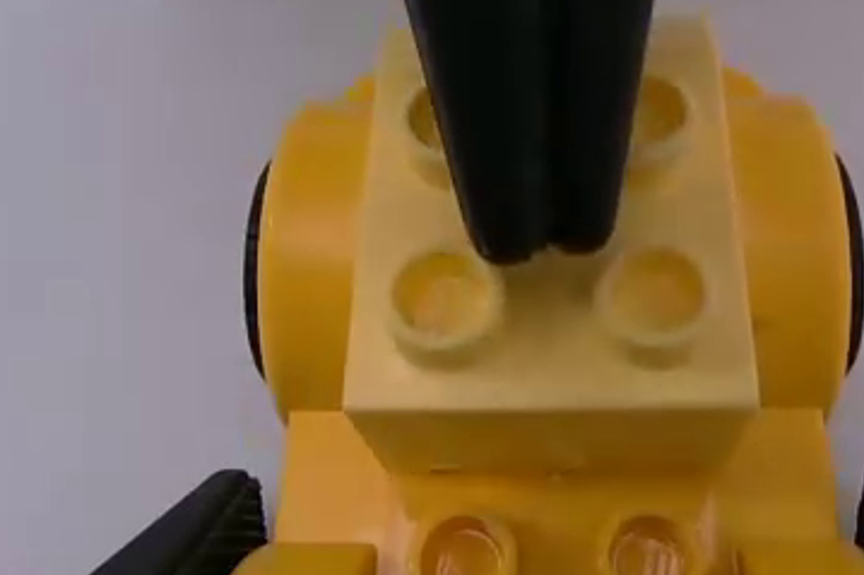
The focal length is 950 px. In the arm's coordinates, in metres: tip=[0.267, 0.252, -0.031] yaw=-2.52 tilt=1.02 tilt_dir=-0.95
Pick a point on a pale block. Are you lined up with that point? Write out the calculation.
Pale block: pixel (552, 419)
Going straight down, the gripper lands at: (556, 520)
Error right in the picture ~ 0.000 m
Error up in the picture ~ 0.001 m
Picture right, in the arm's axes = (cos(yaw), sin(yaw)) = (cos(-2.52), sin(-2.52)) = (-0.813, -0.582)
Picture up, in the arm's axes = (-sin(yaw), cos(yaw)) = (0.582, -0.813)
Move = error right * picture right + error up * picture up = 0.000 * (-0.813, -0.582) + 0.001 * (0.582, -0.813) = (0.001, -0.001) m
New position = tip + move = (0.267, 0.252) + (0.001, -0.001) = (0.268, 0.251) m
Distance to move = sqrt(0.001**2 + (-0.001)**2) = 0.001 m
Lined up (within 0.02 m)? 0.001 < 0.02, so yes
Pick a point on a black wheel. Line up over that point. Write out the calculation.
Black wheel: pixel (857, 263)
Going straight down, the gripper lands at: (556, 520)
Error right in the picture ~ 0.030 m
Error up in the picture ~ 0.021 m
Picture right, in the arm's axes = (cos(yaw), sin(yaw)) = (cos(-2.52), sin(-2.52)) = (-0.813, -0.582)
Picture up, in the arm's axes = (-sin(yaw), cos(yaw)) = (0.582, -0.813)
Move = error right * picture right + error up * picture up = 0.030 * (-0.813, -0.582) + 0.021 * (0.582, -0.813) = (-0.012, -0.035) m
New position = tip + move = (0.267, 0.252) + (-0.012, -0.035) = (0.255, 0.217) m
Distance to move = sqrt((-0.012)**2 + (-0.035)**2) = 0.037 m
Lined up before moving (within 0.02 m)? 0.037 >= 0.02, so no
